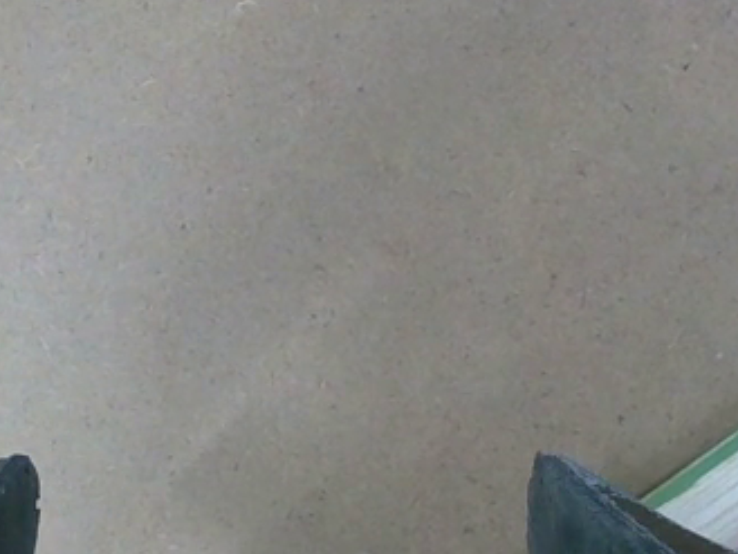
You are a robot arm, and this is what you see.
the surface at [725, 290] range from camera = 7in
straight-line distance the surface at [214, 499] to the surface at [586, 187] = 4in
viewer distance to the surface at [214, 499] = 7in
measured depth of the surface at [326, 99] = 7in
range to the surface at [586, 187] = 7in
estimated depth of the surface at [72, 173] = 8in
